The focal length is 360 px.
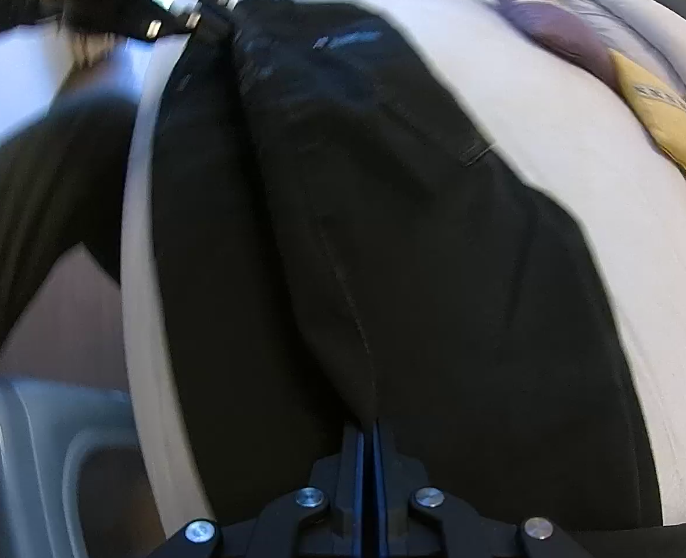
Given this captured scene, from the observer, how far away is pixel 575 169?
38.4 centimetres

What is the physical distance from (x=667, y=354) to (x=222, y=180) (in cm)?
43.7

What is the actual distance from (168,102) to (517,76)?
1.876 ft

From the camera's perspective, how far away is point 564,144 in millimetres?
414

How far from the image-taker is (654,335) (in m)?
0.270

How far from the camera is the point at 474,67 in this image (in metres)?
0.480

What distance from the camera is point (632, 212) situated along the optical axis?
14.85 inches

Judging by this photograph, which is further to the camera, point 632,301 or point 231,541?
point 632,301

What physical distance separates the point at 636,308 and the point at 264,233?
0.366 meters

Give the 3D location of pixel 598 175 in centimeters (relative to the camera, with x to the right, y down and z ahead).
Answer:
(35.2, -16.3, 39.6)

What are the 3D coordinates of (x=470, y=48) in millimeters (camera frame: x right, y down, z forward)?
(222, -440, 533)

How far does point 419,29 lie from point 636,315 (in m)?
0.578

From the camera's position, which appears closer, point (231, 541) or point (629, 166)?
point (231, 541)

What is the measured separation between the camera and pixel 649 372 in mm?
244

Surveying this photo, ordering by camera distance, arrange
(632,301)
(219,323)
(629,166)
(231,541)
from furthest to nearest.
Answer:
(629,166)
(632,301)
(219,323)
(231,541)

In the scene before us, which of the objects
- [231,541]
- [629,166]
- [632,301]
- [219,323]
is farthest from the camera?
[629,166]

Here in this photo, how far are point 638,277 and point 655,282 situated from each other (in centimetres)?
4.5

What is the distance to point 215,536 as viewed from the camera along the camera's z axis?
60 millimetres

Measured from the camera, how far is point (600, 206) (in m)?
0.355

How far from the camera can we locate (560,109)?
48.3 centimetres

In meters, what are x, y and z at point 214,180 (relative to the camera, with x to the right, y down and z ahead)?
(-0.068, -0.054, 0.177)

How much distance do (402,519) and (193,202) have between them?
168 millimetres
